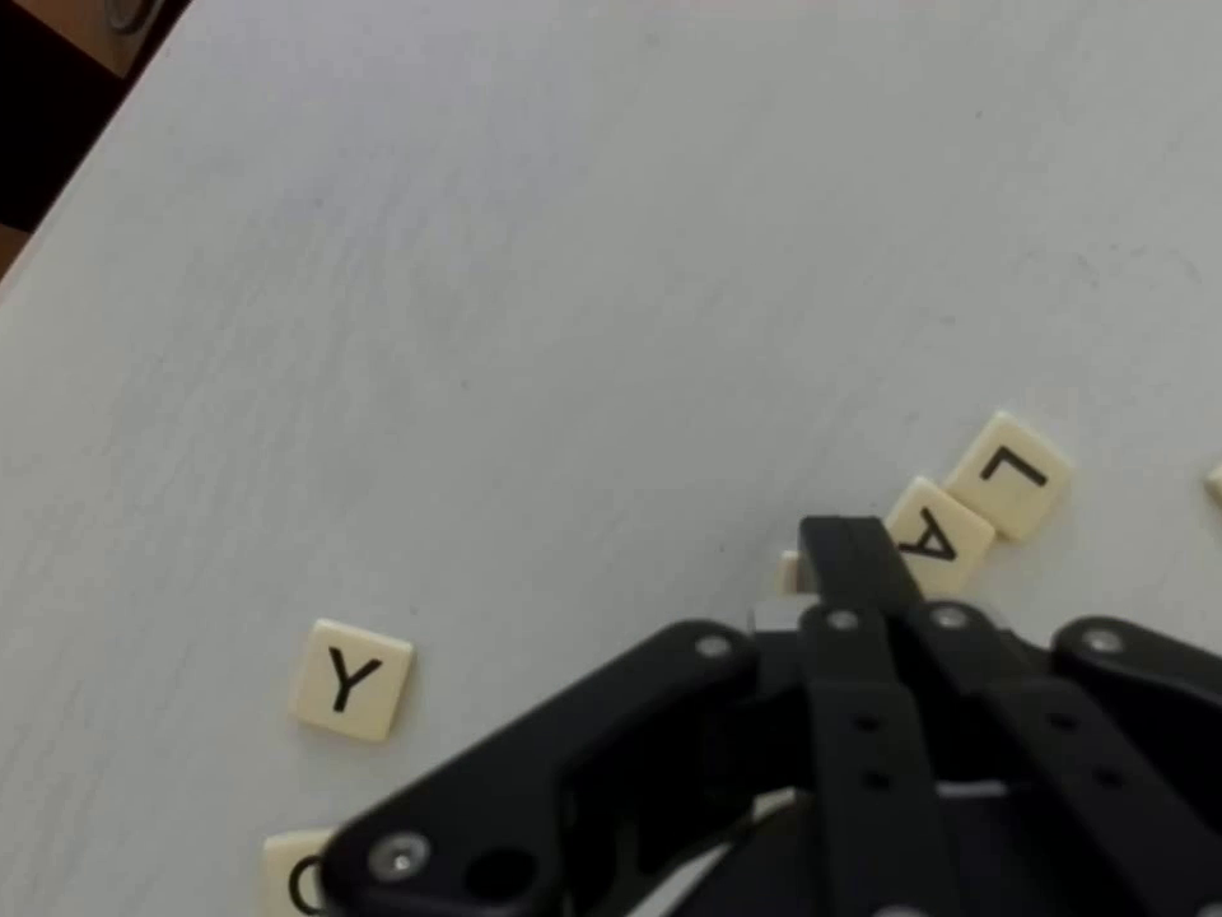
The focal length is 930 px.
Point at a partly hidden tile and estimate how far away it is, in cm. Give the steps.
Pixel: (943, 536)
Endpoints: (890, 512), (973, 571)
Size in the image = √((973 - 890)² + (571 - 512)²) = 102 px
True size ≈ 2.0 cm
Depth = focal length × true size / size in the image = 930 × 2.0 / 102 = 18.2 cm
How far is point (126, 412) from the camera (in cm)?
17.2
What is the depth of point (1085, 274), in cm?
18.1
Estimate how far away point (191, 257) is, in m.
0.171
